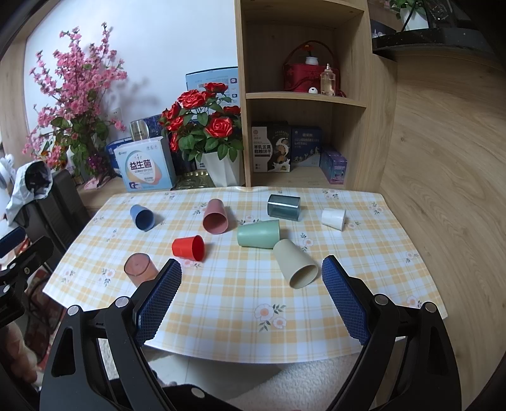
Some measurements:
- To place the beige cup at [297, 263] at the red cup at [190, 247], which direction across the image would it travel, left or right?
- left
- Imagine the robot picked up the red cup at [190, 247] and placed it at the white flower pot at [225, 173]. Would it have moved the object closer to the camera or farther from the camera?
- farther
- To land on the beige cup at [297, 263], should the white flower pot at [225, 173] move up or down on screen?
- down
